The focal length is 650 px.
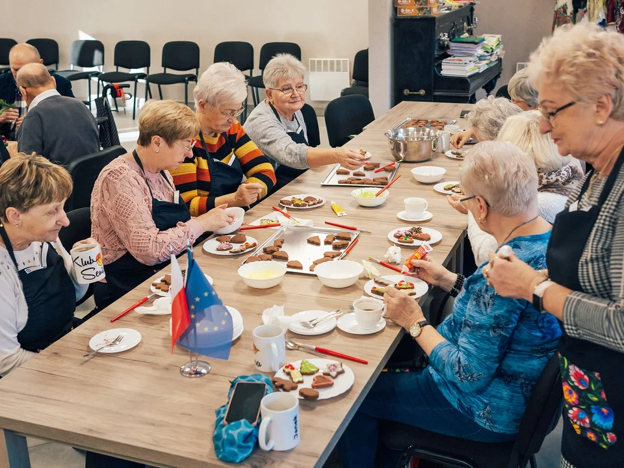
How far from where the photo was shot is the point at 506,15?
25.2 feet

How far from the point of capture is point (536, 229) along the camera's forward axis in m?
1.80

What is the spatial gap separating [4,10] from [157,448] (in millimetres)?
10202

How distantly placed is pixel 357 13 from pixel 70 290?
6.76 meters

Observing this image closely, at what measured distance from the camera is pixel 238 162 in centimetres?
331

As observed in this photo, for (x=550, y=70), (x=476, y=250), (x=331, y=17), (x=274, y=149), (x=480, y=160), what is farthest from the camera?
(x=331, y=17)

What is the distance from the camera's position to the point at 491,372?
1731mm

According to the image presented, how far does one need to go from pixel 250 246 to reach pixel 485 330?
1103 mm

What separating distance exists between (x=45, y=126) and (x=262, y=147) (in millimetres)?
1397

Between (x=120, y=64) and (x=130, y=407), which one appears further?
(x=120, y=64)

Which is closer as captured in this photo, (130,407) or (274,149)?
(130,407)

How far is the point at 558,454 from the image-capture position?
2557 millimetres

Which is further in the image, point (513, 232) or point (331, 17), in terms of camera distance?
point (331, 17)

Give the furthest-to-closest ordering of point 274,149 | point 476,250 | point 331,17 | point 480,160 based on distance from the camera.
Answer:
point 331,17, point 274,149, point 476,250, point 480,160

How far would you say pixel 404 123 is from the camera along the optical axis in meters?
4.41

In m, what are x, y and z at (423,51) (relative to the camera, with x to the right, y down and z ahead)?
(0.96, -1.58, 5.56)

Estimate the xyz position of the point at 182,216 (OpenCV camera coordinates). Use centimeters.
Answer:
(-53, -7, 269)

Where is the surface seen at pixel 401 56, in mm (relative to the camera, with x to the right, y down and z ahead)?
(786, -1556, 5669)

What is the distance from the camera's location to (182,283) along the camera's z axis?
1640 millimetres

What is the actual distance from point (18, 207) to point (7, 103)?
3.88 m

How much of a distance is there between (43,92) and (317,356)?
10.5ft

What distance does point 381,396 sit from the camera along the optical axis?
1.99m

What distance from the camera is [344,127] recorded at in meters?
4.78
